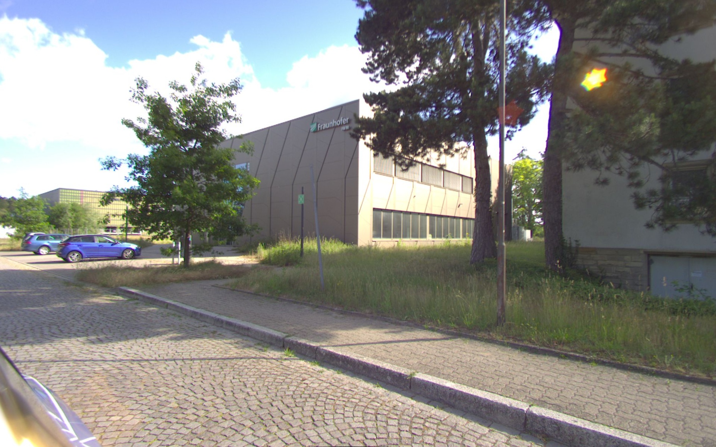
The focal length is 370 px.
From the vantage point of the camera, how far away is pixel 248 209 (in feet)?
106

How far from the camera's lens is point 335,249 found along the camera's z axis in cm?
2138

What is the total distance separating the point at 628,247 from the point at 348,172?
1565 cm

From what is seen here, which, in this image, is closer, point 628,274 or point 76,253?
point 628,274

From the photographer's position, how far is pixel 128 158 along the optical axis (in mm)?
12818

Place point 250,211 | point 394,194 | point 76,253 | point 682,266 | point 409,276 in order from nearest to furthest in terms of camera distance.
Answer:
point 409,276 < point 682,266 < point 76,253 < point 394,194 < point 250,211

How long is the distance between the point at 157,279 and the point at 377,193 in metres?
17.0

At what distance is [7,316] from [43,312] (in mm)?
497

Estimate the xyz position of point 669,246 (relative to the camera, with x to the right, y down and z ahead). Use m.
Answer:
(11.90, 0.90, 13.94)

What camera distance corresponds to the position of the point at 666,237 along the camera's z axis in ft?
46.0

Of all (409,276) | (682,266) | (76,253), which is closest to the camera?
(409,276)

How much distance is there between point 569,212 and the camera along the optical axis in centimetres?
1615

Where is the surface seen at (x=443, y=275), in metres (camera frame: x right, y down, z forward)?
(2.37, 1.35, 9.73)

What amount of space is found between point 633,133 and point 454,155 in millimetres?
3816

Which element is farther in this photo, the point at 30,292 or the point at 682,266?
the point at 682,266

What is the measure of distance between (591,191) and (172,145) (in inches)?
640

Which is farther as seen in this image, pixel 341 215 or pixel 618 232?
pixel 341 215

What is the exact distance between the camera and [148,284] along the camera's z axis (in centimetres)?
1035

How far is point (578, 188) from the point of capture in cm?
1592

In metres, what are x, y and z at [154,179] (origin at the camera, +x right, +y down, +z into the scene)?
(-6.16, -1.29, 11.58)

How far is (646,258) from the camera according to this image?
1438 centimetres

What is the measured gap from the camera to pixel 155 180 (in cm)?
1157

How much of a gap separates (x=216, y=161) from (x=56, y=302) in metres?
6.10
